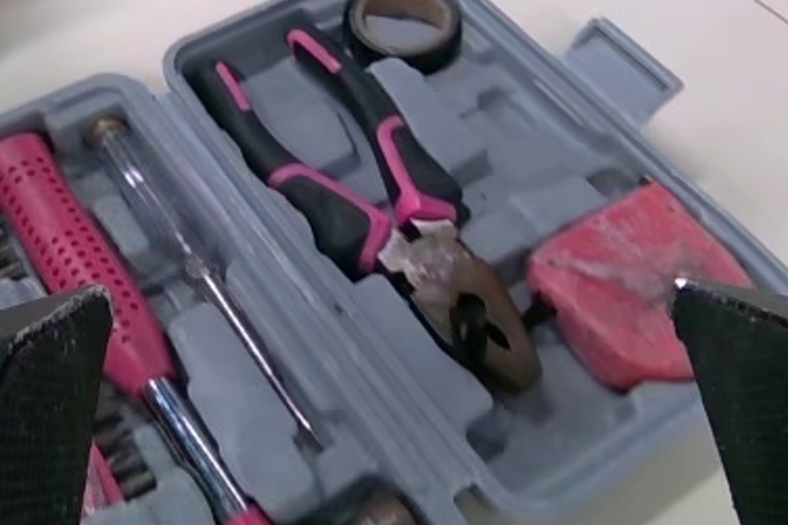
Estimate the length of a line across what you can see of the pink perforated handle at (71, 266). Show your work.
Real span ~ 2.3 cm
Opposite edges: (44, 284), (112, 242)
Span in pixels = sqrt((112 - 44)**2 + (284 - 242)**2) = 80 px
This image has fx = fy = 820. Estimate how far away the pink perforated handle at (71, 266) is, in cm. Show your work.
Distance from the camera = focal length * real span / span in pixels = 820 * 2.3 / 80 = 23.6 cm
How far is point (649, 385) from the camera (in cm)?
22.4
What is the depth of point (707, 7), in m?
0.330
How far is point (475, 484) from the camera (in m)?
0.208
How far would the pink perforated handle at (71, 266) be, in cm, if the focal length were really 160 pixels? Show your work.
Distance from the camera = focal length * real span / span in pixels = 160 * 2.3 / 80 = 4.6 cm
